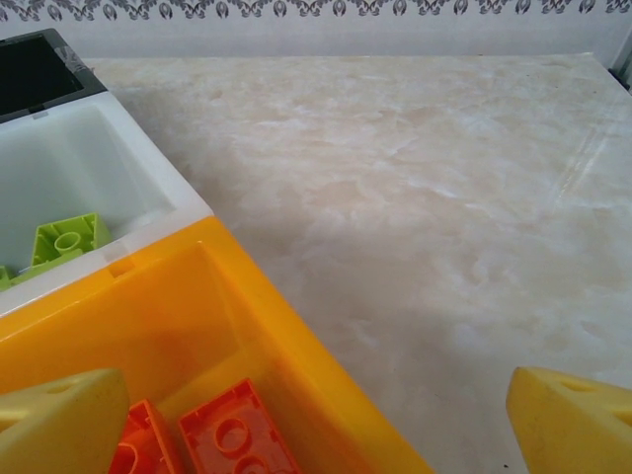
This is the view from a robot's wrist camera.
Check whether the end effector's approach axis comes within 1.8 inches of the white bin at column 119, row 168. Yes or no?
No
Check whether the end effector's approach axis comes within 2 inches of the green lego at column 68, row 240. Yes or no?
No
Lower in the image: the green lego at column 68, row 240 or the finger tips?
In the image, the finger tips appear lower than the green lego at column 68, row 240.
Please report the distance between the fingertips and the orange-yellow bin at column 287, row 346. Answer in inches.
Approximately 0.6 inches.
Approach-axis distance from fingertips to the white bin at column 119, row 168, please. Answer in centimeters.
About 14.6 centimeters along the axis.
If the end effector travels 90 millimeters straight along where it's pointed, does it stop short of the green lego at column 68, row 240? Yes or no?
Yes
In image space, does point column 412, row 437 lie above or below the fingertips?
Point column 412, row 437 appears below the fingertips in the camera image.
